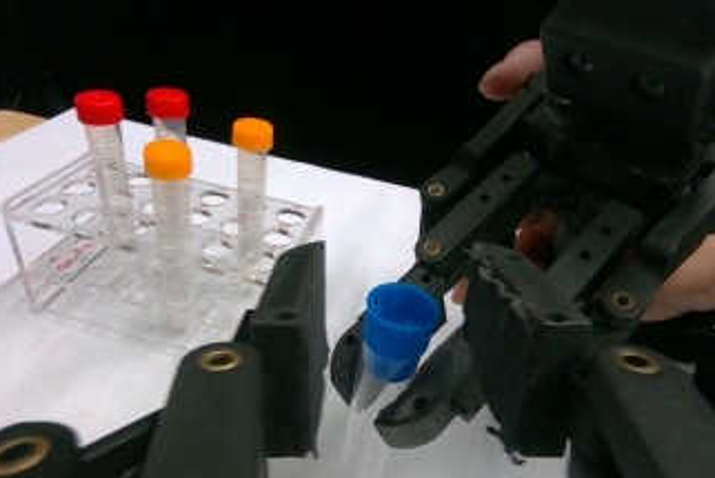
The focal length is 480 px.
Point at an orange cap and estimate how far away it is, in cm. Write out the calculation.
Position in the image: (167, 156)
Edge pixels: (145, 158), (192, 158)
Span in the image = 192 - 145 = 47 px
Physical span ≈ 2.0 cm
Depth = focal length * physical span / span in the image = 480 * 2.0 / 47 = 20.4 cm
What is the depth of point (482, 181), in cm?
16.7
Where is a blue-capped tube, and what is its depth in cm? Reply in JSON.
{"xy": [403, 310], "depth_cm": 11.0}
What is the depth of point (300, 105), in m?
0.99
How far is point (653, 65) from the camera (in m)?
0.12
